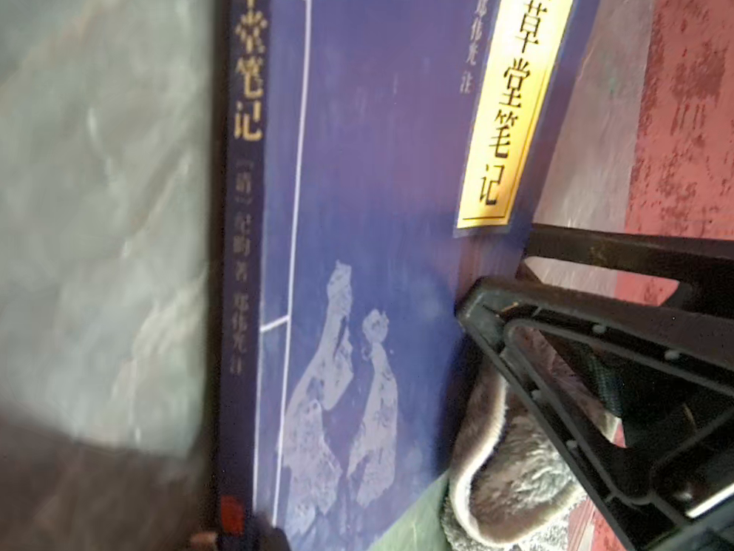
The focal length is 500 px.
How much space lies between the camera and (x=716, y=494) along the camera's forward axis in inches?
5.85

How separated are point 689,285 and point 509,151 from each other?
7.7 cm

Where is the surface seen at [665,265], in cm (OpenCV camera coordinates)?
(9.2, -0.3, 19.2)

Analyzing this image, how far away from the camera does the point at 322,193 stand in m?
0.094

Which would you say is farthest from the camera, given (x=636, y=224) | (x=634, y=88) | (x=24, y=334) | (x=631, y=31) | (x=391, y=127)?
(x=636, y=224)

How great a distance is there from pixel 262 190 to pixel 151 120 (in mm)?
20

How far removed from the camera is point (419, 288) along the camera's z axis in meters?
0.138

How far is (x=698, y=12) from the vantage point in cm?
49.4

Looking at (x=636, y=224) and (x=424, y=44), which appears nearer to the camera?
(x=424, y=44)

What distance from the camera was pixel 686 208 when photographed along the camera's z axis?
1.803 feet

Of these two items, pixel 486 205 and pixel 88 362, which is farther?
pixel 486 205

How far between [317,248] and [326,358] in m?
0.024

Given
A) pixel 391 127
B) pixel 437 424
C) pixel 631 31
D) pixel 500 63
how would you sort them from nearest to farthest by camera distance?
pixel 391 127 → pixel 500 63 → pixel 437 424 → pixel 631 31

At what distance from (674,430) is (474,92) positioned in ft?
0.329

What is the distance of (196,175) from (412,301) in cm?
7.2

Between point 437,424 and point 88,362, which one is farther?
point 437,424

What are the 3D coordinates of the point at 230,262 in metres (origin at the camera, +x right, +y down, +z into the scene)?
(-0.024, -0.002, 0.082)

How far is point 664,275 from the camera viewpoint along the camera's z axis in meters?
0.193

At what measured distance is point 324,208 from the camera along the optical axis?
95mm

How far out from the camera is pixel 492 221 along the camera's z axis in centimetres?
16.7

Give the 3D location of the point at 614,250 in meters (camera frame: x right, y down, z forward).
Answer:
(0.079, -0.008, 0.194)

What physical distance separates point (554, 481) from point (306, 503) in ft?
0.384

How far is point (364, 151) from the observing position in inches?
4.05
